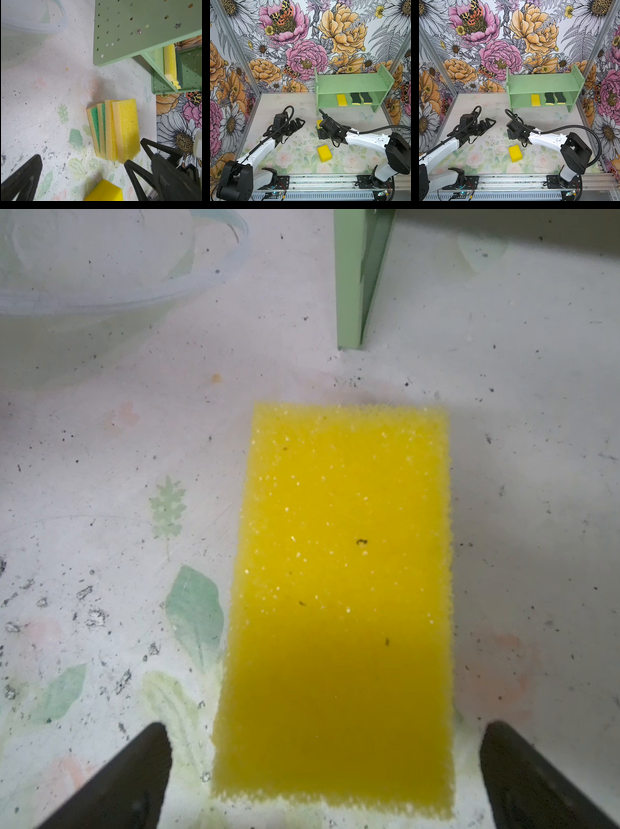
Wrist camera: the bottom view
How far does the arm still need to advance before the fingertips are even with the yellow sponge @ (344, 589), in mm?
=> 29 mm
